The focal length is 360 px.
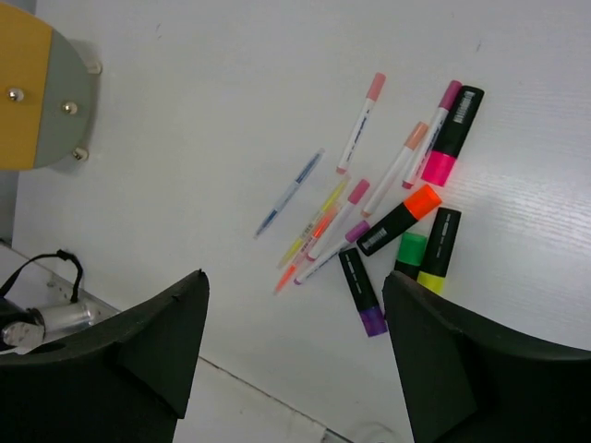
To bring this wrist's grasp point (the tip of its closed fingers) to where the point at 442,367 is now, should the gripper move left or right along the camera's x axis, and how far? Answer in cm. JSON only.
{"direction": "right", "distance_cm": 3.8}

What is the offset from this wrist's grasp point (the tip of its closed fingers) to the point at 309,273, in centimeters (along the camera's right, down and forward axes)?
(1.2, 3.9, 31.7)

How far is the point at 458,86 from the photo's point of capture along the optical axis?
380 millimetres

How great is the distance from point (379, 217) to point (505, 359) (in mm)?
369

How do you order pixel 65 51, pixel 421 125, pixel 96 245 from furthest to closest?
1. pixel 96 245
2. pixel 65 51
3. pixel 421 125

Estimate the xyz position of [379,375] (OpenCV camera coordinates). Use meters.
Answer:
(0.093, 0.179, 0.435)

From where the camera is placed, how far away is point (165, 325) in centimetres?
10.1

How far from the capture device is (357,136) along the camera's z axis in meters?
0.43

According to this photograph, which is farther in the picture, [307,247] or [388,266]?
[307,247]

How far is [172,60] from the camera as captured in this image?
21.95 inches

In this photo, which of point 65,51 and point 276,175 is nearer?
point 276,175

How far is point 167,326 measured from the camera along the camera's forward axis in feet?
0.34

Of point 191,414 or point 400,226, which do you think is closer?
point 400,226

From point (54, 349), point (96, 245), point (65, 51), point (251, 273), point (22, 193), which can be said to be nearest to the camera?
point (54, 349)

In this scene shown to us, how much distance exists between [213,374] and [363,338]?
24.7 cm

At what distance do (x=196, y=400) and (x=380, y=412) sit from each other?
0.29 meters

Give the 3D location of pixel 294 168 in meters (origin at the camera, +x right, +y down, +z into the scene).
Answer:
(-0.011, -0.075, 0.472)

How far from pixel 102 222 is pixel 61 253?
0.13m

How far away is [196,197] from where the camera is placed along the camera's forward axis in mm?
548

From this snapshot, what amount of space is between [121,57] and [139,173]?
0.20m

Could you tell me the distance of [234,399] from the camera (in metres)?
0.53

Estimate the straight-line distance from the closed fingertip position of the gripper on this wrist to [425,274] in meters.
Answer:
0.28

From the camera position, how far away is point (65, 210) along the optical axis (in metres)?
0.70

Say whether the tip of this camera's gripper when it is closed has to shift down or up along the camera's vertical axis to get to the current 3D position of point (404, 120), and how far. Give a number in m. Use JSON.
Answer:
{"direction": "up", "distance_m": 0.141}

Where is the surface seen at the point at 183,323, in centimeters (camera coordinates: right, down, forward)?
(-3.8, 3.1, 11.6)

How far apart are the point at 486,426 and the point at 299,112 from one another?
1.436ft

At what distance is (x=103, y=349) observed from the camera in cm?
7.2
